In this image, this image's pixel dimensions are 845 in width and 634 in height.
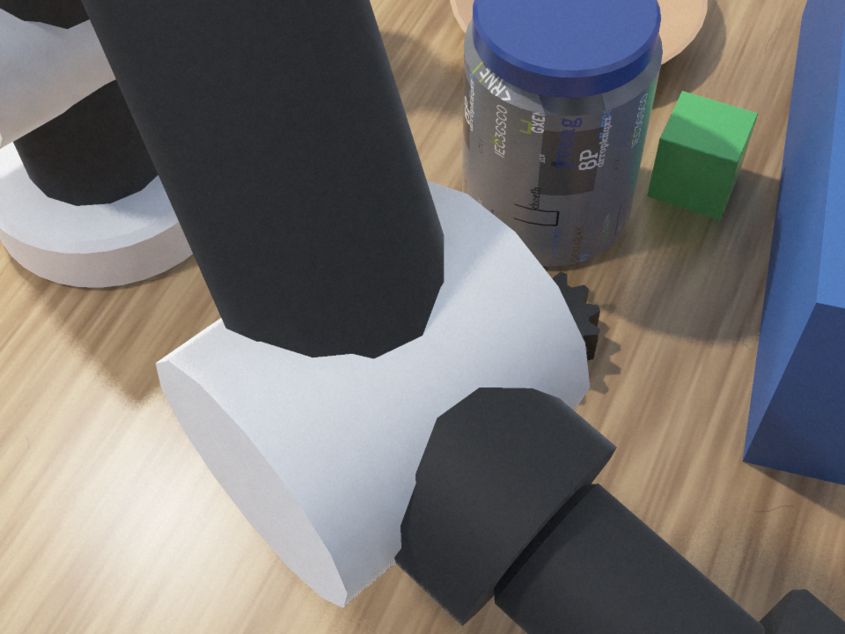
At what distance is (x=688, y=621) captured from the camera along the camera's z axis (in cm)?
31.0

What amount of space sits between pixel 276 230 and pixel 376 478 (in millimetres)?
74

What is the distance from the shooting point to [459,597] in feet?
1.053

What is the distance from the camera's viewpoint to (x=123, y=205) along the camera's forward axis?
0.534 meters

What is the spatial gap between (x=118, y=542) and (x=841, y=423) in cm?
30.1

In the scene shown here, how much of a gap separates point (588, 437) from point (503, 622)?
0.494 ft

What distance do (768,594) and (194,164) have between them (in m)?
0.301

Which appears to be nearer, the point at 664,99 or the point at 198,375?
the point at 198,375

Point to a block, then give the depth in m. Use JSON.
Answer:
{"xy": [701, 154], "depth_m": 0.537}

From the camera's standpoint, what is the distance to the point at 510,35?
0.459m

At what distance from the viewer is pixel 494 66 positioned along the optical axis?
463mm

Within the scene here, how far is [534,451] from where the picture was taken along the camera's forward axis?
0.317 metres

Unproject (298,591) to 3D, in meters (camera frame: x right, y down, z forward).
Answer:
(-0.051, 0.113, 0.459)

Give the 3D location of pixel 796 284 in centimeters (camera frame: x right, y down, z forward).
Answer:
(14.9, -1.3, 44.6)

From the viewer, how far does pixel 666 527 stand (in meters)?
0.472

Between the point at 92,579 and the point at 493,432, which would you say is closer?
the point at 493,432

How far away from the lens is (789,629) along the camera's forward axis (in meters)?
0.320

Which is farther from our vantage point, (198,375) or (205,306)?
(205,306)
